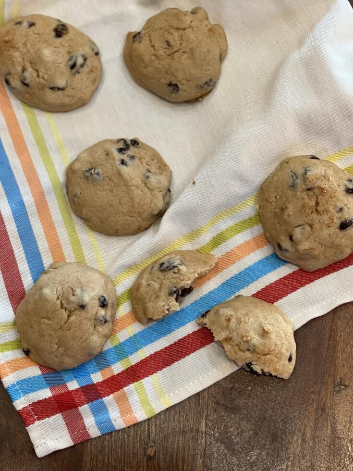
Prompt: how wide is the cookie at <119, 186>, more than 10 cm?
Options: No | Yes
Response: No

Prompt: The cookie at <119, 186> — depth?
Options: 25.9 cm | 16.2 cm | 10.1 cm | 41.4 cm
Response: 41.4 cm

